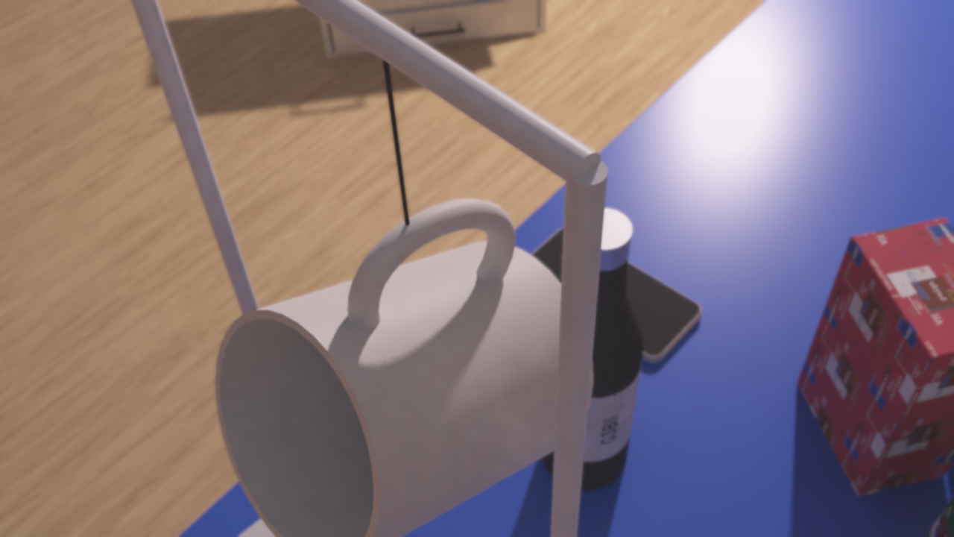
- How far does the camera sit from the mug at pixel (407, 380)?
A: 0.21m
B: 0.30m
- B
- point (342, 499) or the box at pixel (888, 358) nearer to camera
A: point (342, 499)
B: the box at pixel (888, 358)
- A
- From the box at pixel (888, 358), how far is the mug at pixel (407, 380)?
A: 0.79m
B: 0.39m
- B
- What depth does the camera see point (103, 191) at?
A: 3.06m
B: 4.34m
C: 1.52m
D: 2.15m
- D
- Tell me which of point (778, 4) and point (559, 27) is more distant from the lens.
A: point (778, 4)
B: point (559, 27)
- B
